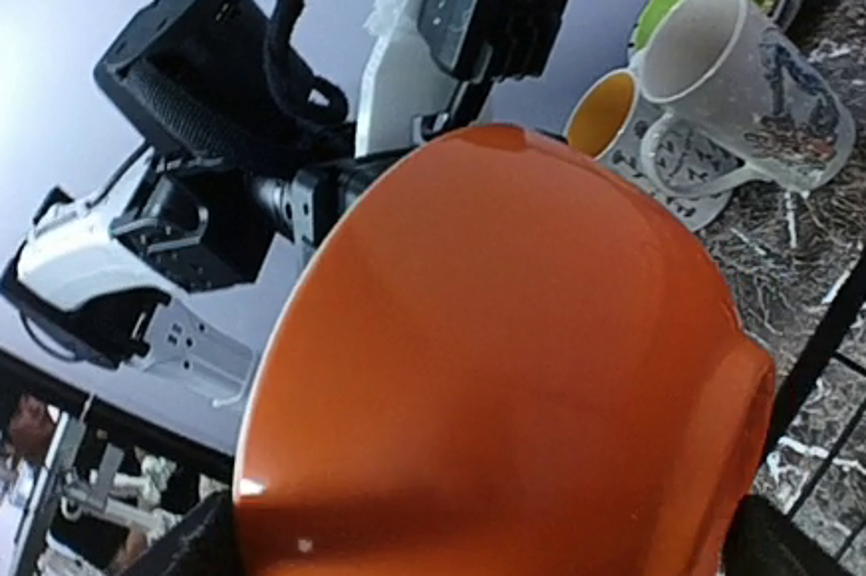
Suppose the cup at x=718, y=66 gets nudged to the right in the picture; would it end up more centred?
no

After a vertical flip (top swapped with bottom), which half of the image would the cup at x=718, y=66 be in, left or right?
right

